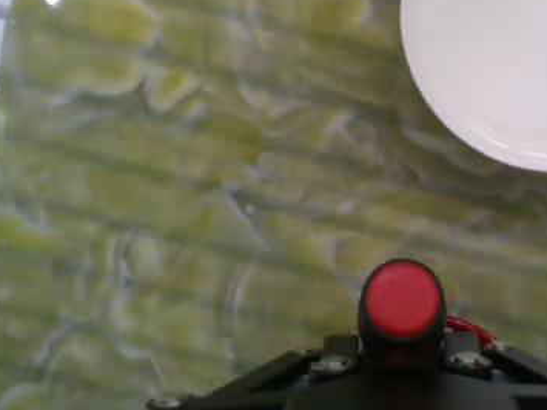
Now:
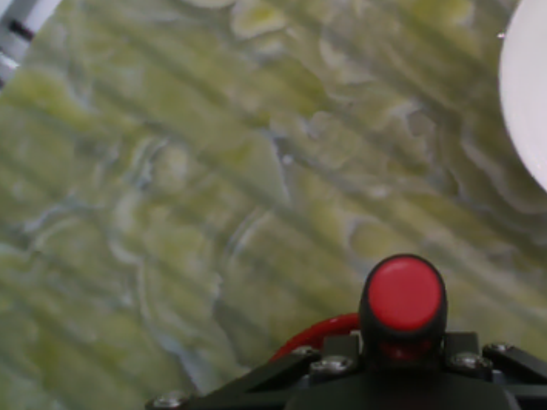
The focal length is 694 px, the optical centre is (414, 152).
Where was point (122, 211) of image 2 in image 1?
[117, 313]
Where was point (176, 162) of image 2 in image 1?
[147, 250]
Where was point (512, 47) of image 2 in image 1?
[409, 28]
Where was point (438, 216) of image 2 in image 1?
[409, 208]
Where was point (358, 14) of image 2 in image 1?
[264, 48]
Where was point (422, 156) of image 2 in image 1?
[374, 158]
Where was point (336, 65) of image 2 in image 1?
[262, 103]
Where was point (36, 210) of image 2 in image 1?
[38, 341]
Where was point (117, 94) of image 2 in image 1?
[69, 207]
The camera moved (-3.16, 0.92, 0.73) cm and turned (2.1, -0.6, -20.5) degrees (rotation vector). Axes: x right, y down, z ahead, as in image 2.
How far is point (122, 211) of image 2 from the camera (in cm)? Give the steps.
Match in image 1: (117, 313)
Lens distortion: small
Without the rotation = (117, 313) rotated by (-2.1, 0.6, 20.5) degrees = (82, 225)
Disparity in x = 82 - 122 = -40 px
Pixels from centre = 82 - 414 = -332 px
Depth = (focal length * move right - pixels from centre * move ahead) / disparity = (694 * (-3.16) - (-332) * 0.73) / (-40) = (-2193.04 - (-242.36)) / (-40) = -1950.68 / (-40) = 48.8 cm
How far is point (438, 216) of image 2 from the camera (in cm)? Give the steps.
Match in image 1: (409, 208)
Lens distortion: small
Without the rotation = (409, 208) rotated by (-2.1, 0.6, 20.5) degrees = (392, 229)
Disparity in x = 392 - 438 = -46 px
Pixels from centre = 392 - 414 = -22 px
Depth = (focal length * move right - pixels from centre * move ahead) / disparity = (694 * (-3.16) - (-22) * 0.73) / (-46) = (-2193.04 - (-16.06)) / (-46) = -2176.98 / (-46) = 47.3 cm
